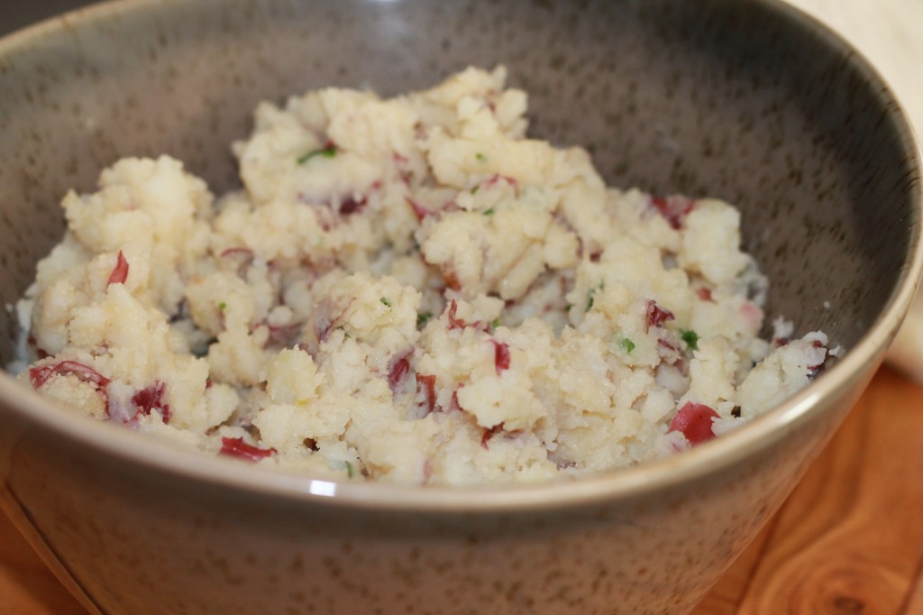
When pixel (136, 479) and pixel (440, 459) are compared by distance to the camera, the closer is pixel (136, 479).
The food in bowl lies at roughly 21.2 centimeters from the camera.
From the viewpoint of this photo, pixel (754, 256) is 23.6 centimeters away.
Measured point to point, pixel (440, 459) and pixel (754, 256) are 7.8 centimeters apart.
